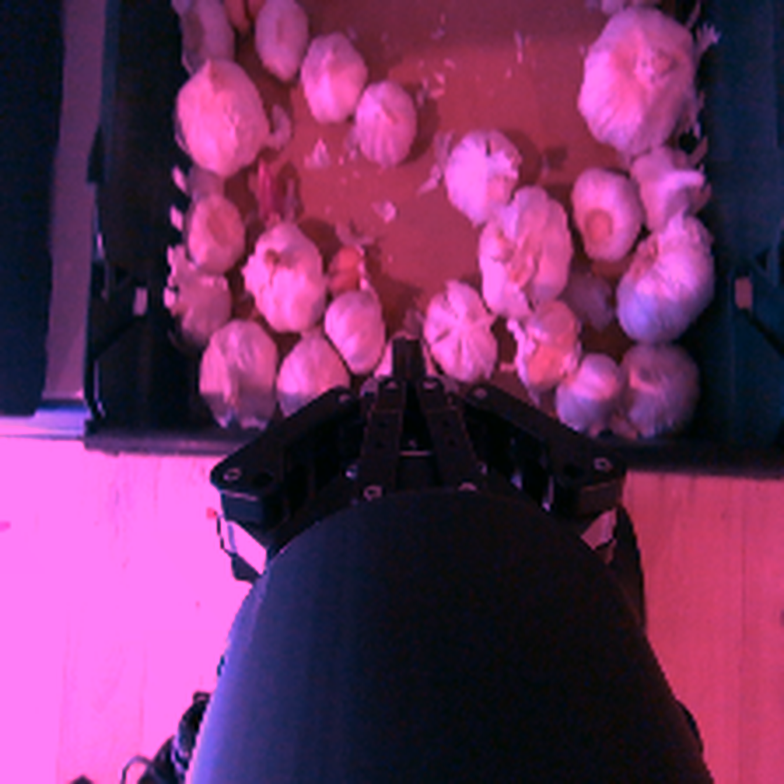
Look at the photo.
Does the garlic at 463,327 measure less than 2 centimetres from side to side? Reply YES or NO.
NO
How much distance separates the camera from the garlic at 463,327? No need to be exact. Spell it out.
Twenty-eight centimetres
